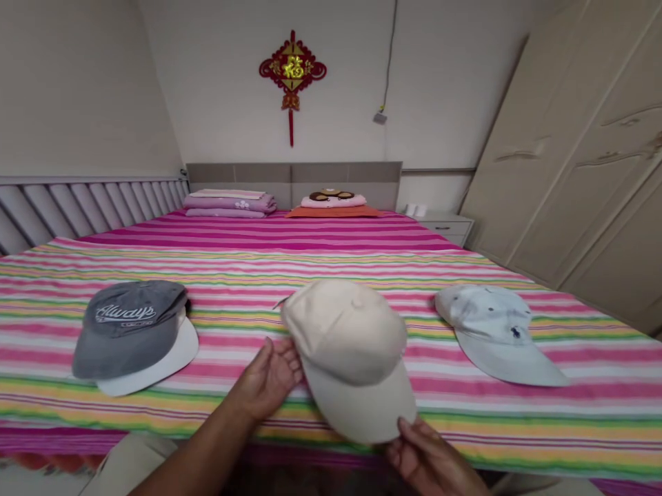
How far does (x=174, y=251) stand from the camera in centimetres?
88.6

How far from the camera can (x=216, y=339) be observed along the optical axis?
1.434 feet

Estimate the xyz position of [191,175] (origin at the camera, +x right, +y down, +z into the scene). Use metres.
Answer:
(-1.398, -0.976, 2.017)

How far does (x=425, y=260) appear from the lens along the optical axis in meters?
0.945

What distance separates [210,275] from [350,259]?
546 mm

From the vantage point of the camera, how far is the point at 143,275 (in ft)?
2.254

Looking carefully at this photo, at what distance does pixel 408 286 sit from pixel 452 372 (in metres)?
0.321

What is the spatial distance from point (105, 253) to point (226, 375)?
3.260 feet

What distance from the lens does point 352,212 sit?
5.709 feet

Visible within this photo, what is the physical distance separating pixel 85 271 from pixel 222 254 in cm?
49.6

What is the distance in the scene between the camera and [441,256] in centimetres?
100.4

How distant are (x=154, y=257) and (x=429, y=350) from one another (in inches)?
40.78

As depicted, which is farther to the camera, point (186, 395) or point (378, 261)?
point (378, 261)

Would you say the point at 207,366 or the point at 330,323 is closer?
the point at 330,323

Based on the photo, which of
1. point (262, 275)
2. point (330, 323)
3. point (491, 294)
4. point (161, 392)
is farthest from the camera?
point (262, 275)

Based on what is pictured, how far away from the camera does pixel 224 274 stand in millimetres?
708

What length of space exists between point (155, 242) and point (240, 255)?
1.742 feet

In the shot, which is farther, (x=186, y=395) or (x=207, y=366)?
(x=207, y=366)

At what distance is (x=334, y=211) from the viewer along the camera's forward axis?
1.737 metres

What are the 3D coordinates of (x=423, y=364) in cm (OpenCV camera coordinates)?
(17.1, 29.2, 43.3)

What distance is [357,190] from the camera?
2.117 m

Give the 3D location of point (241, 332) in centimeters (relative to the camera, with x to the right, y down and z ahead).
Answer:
(-20.4, 25.7, 46.8)

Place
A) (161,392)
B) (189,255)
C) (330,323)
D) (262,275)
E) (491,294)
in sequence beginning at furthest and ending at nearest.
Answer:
(189,255), (262,275), (491,294), (161,392), (330,323)
